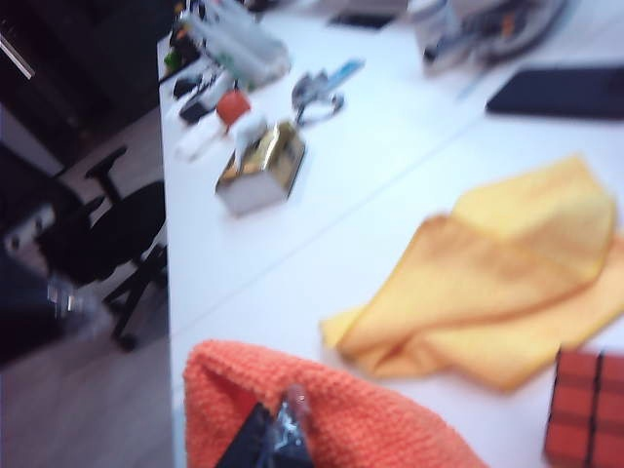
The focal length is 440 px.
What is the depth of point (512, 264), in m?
0.320
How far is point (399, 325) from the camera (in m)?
0.324
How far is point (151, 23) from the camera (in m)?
4.745
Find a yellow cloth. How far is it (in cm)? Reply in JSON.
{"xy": [492, 285], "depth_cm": 32.2}
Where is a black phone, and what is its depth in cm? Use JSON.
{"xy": [590, 92], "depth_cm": 43.9}
